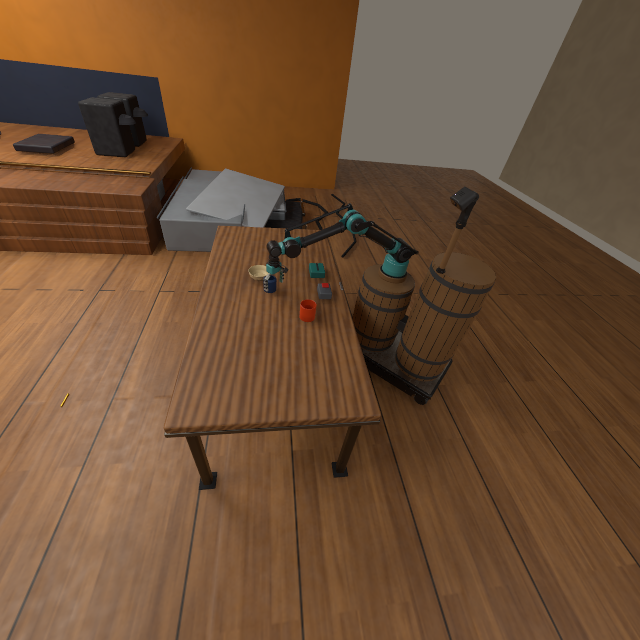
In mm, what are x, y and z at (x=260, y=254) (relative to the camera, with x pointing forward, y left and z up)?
(2232, 435, 479)

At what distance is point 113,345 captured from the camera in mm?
2370

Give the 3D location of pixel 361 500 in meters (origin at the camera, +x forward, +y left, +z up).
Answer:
(1.734, -0.236, -1.026)

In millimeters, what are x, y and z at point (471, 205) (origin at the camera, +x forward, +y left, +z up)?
(1470, -730, 552)

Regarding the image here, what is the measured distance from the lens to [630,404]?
2.485 meters

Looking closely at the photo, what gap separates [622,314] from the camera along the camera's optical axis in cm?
348.1

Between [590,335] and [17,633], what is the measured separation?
4.549m

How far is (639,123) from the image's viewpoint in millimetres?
4612

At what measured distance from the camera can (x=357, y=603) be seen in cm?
140.7

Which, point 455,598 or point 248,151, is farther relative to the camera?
point 248,151

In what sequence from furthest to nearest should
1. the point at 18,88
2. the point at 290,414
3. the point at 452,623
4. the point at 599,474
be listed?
the point at 18,88 → the point at 599,474 → the point at 452,623 → the point at 290,414

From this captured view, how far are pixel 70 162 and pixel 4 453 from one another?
3.277 m

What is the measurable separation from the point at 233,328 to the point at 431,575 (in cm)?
159.4

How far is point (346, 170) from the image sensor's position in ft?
21.599

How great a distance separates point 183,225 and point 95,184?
940 millimetres

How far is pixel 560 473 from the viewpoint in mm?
1981

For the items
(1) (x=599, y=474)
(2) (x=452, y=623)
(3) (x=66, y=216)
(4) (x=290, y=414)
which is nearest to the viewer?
(4) (x=290, y=414)

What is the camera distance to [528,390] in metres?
2.480

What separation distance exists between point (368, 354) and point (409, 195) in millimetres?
4517

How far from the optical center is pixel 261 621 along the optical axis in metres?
1.330

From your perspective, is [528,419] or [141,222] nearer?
[528,419]

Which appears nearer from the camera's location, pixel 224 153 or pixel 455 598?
pixel 455 598

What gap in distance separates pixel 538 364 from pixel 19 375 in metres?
4.057
